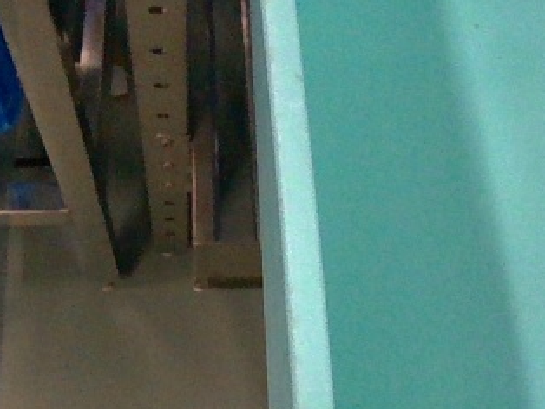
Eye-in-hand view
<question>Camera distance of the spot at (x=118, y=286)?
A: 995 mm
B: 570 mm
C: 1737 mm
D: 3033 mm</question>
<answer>A</answer>
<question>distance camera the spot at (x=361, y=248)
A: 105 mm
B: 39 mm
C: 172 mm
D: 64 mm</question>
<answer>C</answer>
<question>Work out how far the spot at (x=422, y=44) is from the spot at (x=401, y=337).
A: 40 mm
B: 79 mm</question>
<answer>B</answer>
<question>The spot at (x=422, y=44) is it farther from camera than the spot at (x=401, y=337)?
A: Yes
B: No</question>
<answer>A</answer>
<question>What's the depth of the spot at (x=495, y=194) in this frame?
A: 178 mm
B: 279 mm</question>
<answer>A</answer>
